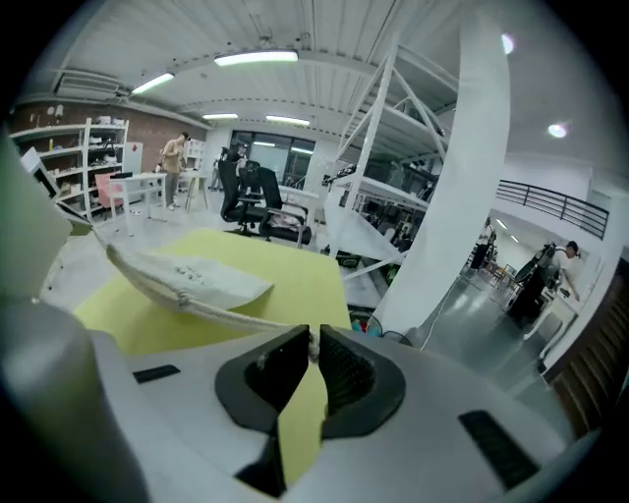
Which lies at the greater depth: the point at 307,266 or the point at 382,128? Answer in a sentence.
Between the point at 382,128 and the point at 307,266, the one that lies farther from the camera is the point at 382,128.
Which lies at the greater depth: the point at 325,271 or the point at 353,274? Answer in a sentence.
Between the point at 353,274 and the point at 325,271, the one that lies farther from the camera is the point at 353,274.
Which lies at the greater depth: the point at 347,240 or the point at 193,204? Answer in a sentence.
Between the point at 193,204 and the point at 347,240, the one that lies farther from the camera is the point at 193,204.
